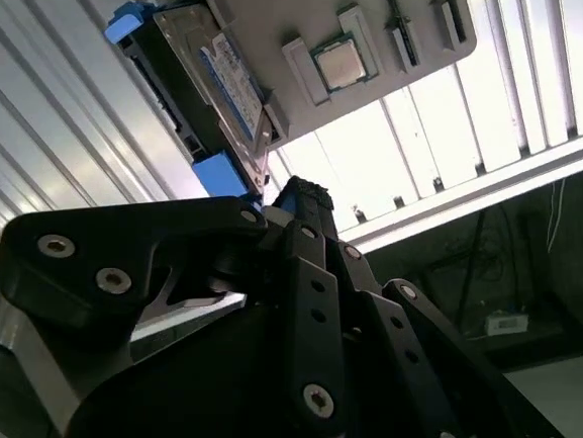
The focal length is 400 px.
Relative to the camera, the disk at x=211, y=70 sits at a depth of 0.222 m.
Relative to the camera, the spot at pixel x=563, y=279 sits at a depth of 1.489 m.
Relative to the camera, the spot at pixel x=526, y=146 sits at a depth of 0.372 m.
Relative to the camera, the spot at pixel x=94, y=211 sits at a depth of 0.084 m.
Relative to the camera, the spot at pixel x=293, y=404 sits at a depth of 0.061 m.
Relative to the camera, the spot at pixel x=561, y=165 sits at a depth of 0.378 m.
